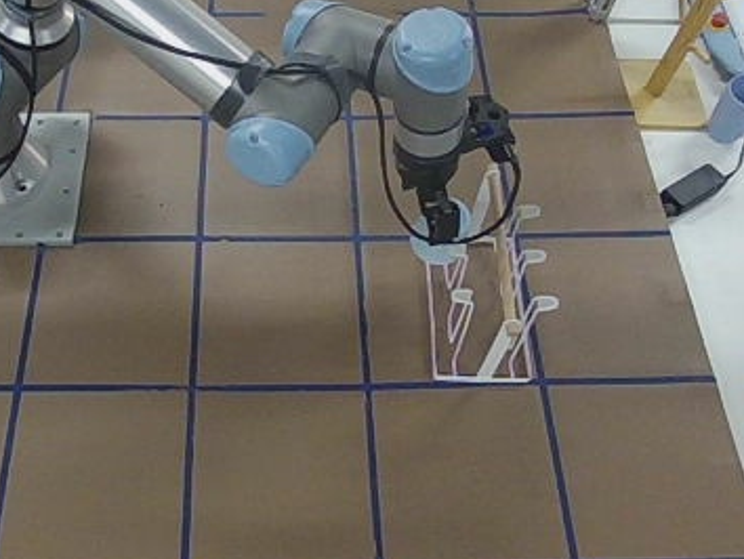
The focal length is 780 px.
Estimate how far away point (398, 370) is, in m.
1.066
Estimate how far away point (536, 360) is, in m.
1.067
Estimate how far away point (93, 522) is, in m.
0.974
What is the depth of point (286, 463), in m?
1.005
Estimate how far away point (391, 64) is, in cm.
76.4
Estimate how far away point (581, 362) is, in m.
1.072
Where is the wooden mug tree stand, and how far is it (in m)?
(671, 91), 1.397 m
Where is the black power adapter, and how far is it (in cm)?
(690, 190), 127.9 cm
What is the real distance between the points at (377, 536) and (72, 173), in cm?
71.0
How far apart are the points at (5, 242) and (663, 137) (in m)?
1.122
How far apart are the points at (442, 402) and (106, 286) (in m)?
0.507
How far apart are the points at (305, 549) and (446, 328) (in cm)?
35.9
